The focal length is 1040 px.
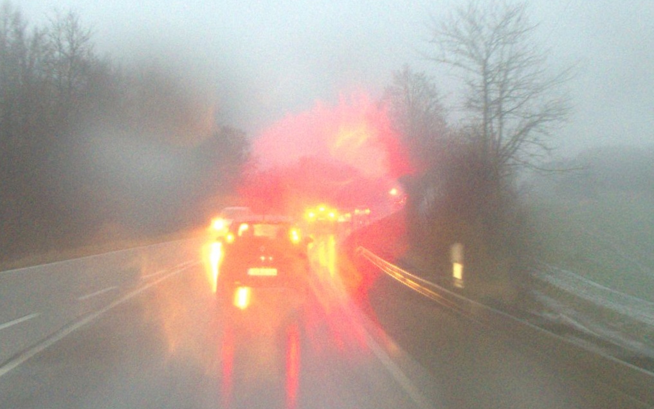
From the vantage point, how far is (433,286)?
43.9ft

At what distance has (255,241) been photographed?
17.3m

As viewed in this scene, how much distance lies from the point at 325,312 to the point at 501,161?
44.6 ft

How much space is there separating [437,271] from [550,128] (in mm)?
16069

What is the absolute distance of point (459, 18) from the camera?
1211 inches

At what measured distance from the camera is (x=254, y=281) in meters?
17.3

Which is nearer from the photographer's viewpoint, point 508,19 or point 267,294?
point 267,294

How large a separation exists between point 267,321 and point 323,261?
1342 mm

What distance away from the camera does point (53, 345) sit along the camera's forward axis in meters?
11.7

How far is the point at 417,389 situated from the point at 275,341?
8288 mm

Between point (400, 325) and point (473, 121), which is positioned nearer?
point (400, 325)

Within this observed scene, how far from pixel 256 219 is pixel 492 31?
1472 centimetres

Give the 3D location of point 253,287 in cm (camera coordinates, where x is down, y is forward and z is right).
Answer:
(132, 1721, -122)

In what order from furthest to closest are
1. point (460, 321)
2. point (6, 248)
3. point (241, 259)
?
point (6, 248), point (241, 259), point (460, 321)

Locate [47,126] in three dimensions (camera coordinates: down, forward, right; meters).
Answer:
(-3.58, 49.02, -13.36)

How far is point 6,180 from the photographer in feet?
128

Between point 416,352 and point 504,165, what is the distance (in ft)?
65.1

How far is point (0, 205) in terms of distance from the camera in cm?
3931

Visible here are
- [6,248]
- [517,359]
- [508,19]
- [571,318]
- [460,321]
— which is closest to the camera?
[571,318]

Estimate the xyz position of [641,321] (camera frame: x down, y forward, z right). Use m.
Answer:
(4.11, 39.12, 11.61)

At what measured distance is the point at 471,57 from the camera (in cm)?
3054

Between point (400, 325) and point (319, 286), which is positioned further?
point (319, 286)

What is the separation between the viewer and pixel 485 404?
27.8 ft
